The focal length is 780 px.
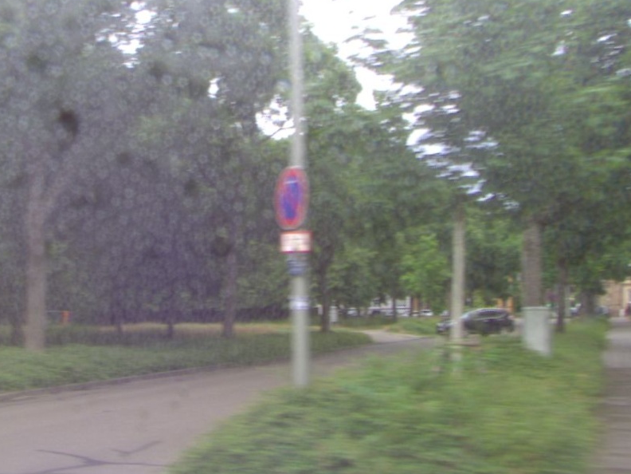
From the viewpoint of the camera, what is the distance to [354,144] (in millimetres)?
12053

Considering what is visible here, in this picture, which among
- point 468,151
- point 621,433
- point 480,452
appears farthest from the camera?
point 468,151

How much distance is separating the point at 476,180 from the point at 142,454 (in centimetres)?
538

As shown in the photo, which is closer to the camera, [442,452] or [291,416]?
[442,452]

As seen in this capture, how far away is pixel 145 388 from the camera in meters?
16.6

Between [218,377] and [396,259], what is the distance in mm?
50155

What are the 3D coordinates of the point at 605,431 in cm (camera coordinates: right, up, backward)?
(312, -207, -926)

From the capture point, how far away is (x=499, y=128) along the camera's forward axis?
36.9ft

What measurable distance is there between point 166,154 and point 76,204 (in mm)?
5062

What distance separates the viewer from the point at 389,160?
11559 mm

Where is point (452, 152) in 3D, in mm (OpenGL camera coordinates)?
(1713, 1030, -10948)

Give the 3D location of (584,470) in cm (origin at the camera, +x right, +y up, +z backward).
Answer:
(212, -183, -674)

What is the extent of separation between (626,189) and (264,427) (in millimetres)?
16164

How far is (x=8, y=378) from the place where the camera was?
15.0 meters

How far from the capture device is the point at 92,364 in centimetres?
1788

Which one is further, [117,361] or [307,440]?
[117,361]

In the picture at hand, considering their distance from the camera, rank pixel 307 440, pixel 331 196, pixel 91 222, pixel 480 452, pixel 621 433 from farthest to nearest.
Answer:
1. pixel 331 196
2. pixel 91 222
3. pixel 621 433
4. pixel 307 440
5. pixel 480 452

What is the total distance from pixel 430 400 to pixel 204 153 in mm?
15535

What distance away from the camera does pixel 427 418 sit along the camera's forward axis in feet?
20.7

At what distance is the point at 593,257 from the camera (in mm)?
35330

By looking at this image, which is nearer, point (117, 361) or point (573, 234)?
point (117, 361)

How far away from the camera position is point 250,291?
196 feet

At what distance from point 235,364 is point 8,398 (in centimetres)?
1085
